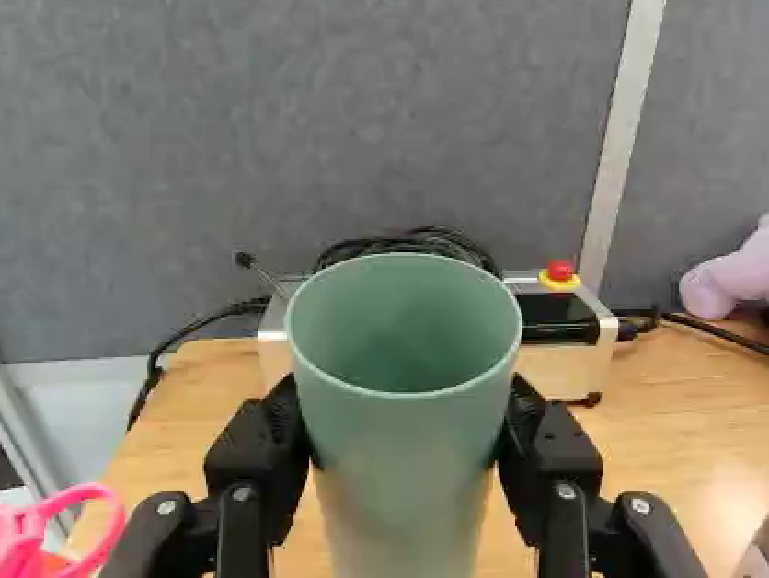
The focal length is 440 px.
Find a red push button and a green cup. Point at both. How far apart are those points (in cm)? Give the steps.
Red push button: at (560, 271), depth ~ 48.5 cm
Green cup: at (407, 486), depth ~ 13.3 cm
Offset across the image ~ 19.1 cm
Depth offset = 48.5 - 13.3 = 35.2 cm
Straight-line distance = sqrt(offset across the image**2 + depth offset**2) = sqrt(19.1**2 + 35.2**2) = 40.0 cm
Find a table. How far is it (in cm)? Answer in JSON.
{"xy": [685, 439], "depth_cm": 42.0}
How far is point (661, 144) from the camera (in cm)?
55.6
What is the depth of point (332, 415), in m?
0.13
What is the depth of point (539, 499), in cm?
12.6
